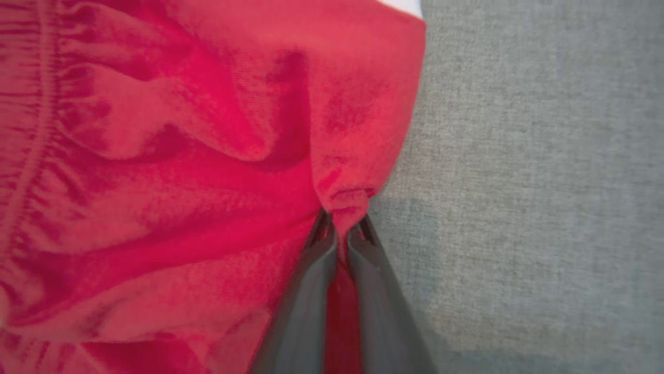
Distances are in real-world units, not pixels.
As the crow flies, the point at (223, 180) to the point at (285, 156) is 2.9 cm.
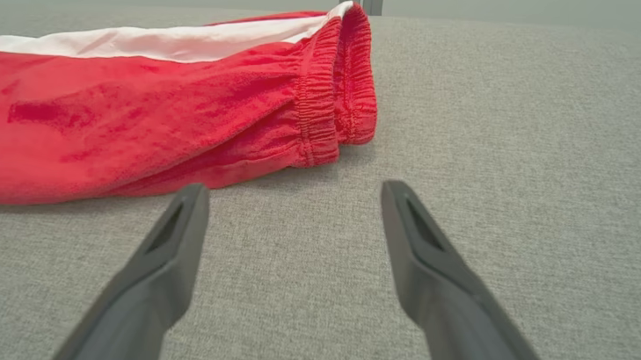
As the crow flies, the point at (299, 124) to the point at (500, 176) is 12.1 cm.
